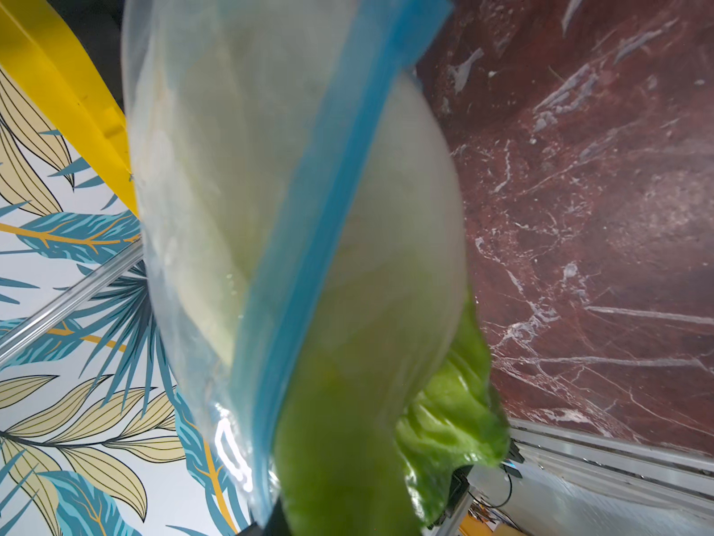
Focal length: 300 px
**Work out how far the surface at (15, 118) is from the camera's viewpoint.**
roughly 383 millimeters

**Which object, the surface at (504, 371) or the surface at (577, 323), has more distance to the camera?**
the surface at (504, 371)

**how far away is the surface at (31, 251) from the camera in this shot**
roughly 540 millimeters

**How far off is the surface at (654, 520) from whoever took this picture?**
roughly 337 millimeters

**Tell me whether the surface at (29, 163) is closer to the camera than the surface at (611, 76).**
nope

